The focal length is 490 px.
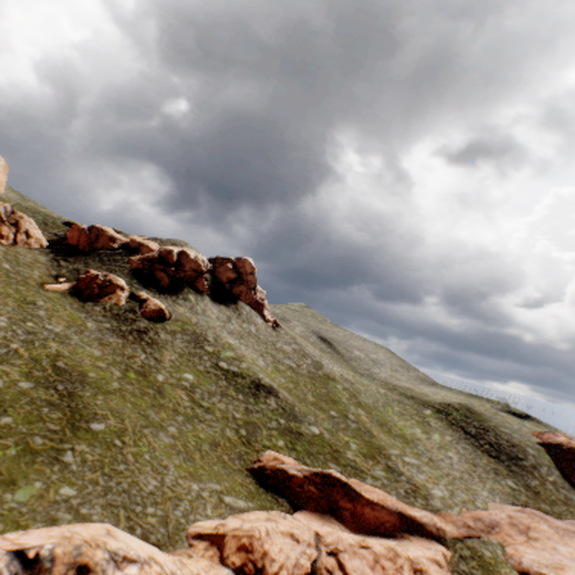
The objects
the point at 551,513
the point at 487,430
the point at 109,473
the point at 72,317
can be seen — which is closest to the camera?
the point at 109,473

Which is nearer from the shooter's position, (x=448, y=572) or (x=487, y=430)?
(x=448, y=572)

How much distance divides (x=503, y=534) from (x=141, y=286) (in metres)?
50.1

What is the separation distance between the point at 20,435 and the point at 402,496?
3406 centimetres

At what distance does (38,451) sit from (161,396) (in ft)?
46.4

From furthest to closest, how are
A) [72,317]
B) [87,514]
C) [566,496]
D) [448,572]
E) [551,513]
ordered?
[566,496]
[551,513]
[72,317]
[448,572]
[87,514]

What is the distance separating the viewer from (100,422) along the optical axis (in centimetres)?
3870

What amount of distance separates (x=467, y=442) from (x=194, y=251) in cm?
4682

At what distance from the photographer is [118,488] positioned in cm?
3330

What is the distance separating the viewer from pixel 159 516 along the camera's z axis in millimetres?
32592

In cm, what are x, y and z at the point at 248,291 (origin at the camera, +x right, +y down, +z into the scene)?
(-611, 64, 7777)

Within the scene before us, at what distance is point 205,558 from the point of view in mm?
30518

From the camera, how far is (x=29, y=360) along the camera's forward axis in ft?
141

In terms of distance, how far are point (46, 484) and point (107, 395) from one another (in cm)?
1186

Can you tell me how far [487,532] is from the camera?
46.8 meters

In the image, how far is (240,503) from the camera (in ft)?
125

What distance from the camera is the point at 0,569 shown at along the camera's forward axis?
63.6 feet

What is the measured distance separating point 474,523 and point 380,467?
10.0 meters

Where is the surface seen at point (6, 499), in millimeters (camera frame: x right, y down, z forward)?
(-16381, 12392, 29245)

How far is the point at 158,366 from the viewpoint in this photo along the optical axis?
51527mm

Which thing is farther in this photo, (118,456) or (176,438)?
(176,438)

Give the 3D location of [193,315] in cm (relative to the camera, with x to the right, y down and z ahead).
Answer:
(-1218, 371, 6407)
